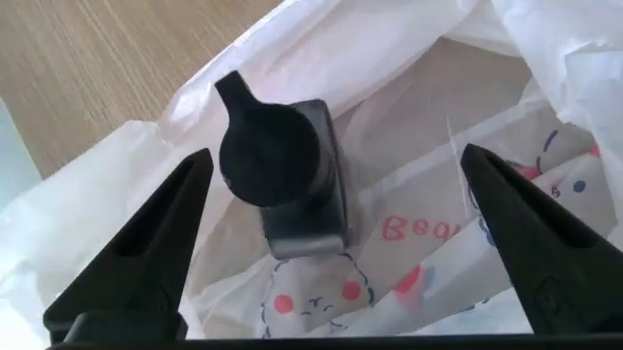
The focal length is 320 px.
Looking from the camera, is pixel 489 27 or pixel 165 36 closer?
pixel 489 27

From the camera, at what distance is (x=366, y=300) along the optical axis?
18.4 centimetres

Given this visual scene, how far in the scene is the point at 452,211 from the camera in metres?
0.188

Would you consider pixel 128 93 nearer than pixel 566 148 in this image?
No

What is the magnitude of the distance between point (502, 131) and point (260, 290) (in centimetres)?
17.1

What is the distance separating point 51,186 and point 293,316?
0.140 meters

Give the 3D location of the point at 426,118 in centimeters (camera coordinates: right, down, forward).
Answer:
(7.1, -3.5, 19.4)

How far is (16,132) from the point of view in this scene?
261 millimetres

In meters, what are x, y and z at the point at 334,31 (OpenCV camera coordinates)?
(0.012, -0.071, 0.156)

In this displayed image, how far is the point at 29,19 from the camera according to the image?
0.962 feet

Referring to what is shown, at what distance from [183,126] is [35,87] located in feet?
0.651

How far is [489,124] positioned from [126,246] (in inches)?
7.61

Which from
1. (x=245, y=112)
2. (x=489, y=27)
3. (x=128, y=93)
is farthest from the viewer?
(x=128, y=93)

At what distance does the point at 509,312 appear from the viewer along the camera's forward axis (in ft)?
0.542

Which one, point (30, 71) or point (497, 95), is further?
point (30, 71)

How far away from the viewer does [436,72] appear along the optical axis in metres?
0.184

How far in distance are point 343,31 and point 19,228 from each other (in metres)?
0.169

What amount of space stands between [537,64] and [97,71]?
0.311 metres

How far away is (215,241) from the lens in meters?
0.196

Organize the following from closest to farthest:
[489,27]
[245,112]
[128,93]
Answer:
[245,112]
[489,27]
[128,93]

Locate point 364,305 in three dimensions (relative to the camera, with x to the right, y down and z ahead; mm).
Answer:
(32, 76, 184)

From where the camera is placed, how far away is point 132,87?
0.254 meters

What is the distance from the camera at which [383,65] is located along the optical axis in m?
0.165
